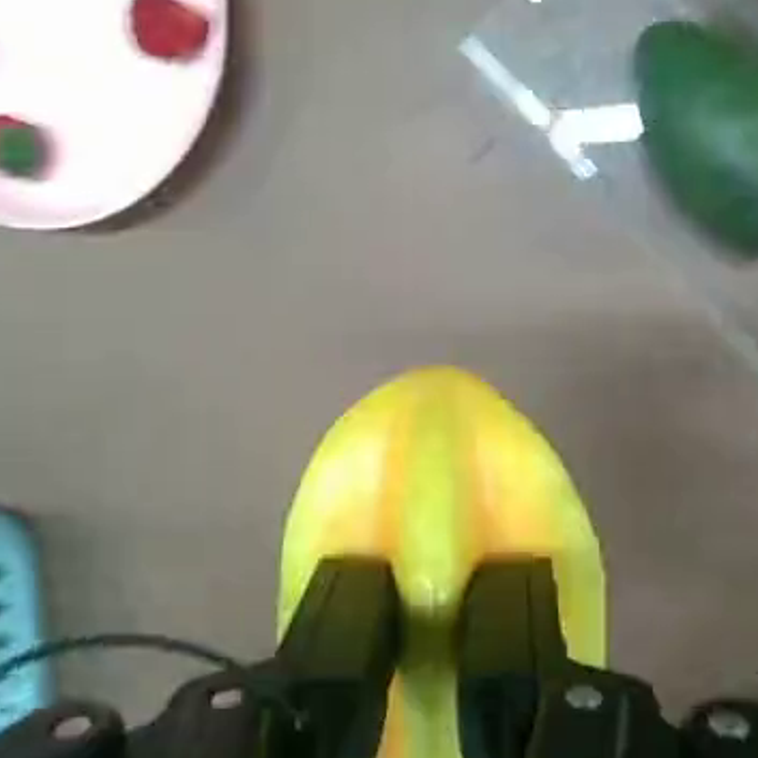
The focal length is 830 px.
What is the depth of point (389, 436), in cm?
15.8
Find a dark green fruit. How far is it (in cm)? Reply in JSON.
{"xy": [726, 127], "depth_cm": 29.8}
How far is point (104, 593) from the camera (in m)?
0.472
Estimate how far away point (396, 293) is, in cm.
41.5
